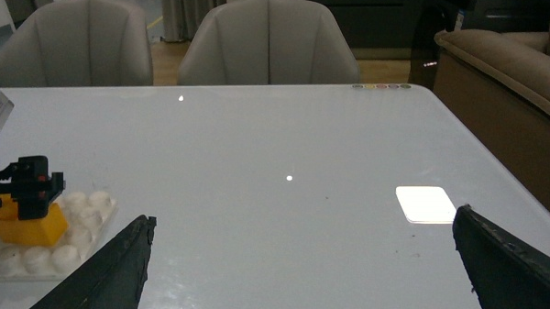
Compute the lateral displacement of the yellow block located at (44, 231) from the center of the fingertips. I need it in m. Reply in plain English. I need to move sideways to line up with the yellow block located at (44, 231), and the move is 0.239 m to the left.
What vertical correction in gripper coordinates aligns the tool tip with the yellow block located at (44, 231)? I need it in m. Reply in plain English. The up/down move of the end effector in its own frame that lines it up with the yellow block located at (44, 231) is 0.214 m down.
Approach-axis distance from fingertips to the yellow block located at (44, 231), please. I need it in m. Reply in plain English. The yellow block located at (44, 231) lies ahead of the gripper tips, along the gripper axis, by 0.211 m.
